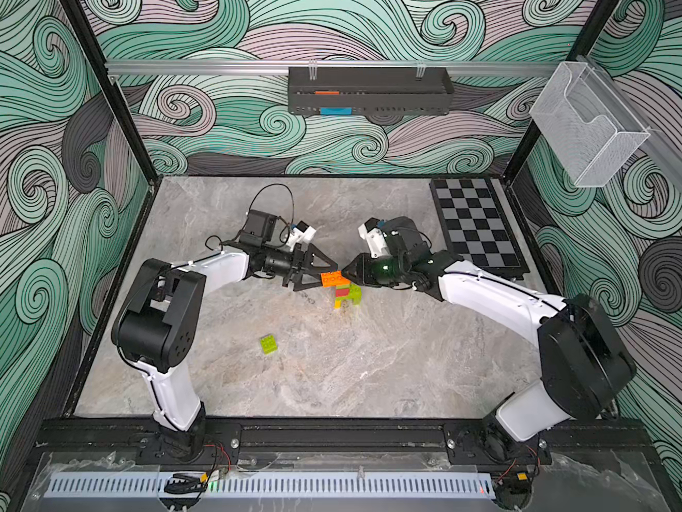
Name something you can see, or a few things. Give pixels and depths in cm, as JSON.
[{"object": "black checkerboard", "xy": [478, 225], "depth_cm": 106.2}, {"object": "black base rail", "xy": [365, 439], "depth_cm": 76.2}, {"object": "clear plastic bin", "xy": [590, 131], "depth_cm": 78.7}]
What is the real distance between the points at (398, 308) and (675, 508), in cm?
60.1
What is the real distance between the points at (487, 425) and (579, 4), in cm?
92.9
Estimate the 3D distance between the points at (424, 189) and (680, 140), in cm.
61.5
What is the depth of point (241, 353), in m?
0.874
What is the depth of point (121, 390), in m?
0.817
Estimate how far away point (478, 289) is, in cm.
56.2
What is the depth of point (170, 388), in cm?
55.6
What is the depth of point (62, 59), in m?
0.845
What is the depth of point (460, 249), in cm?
101.4
